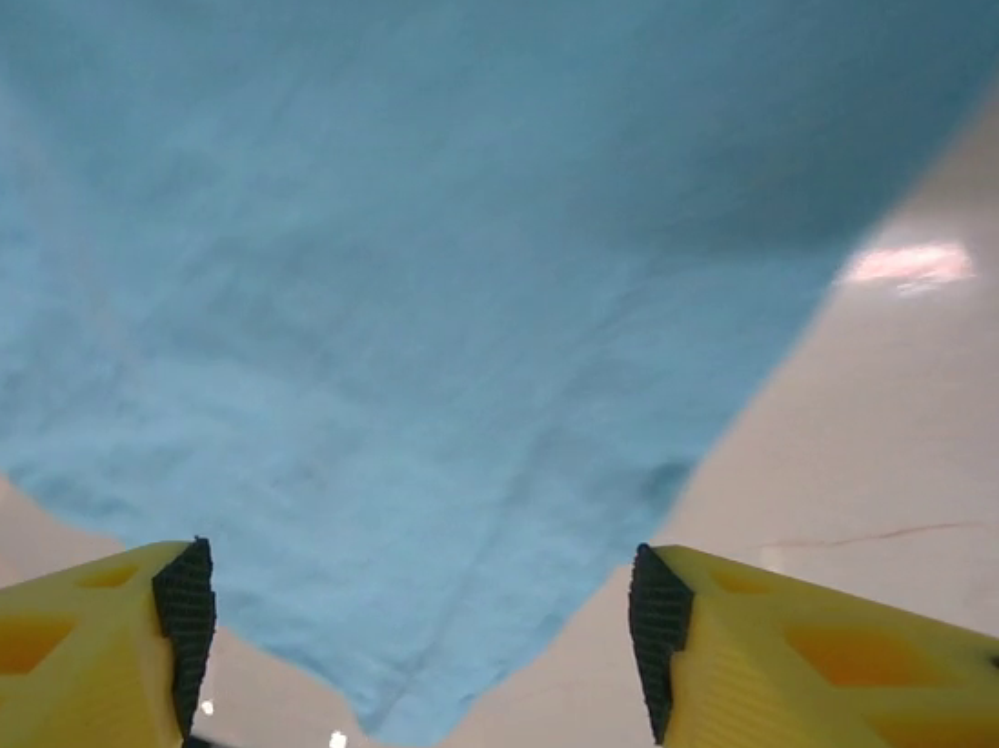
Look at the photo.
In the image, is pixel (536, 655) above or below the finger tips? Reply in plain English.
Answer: In the image, pixel (536, 655) is below the finger tips.
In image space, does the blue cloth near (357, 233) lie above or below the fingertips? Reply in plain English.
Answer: The blue cloth near (357, 233) appears above the fingertips in the picture.
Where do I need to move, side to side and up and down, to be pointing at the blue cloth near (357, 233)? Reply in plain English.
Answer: Move the gripper 1.3 centimetres left and 2.5 centimetres up.
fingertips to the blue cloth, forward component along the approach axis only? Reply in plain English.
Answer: 6.2 centimetres along the approach axis.
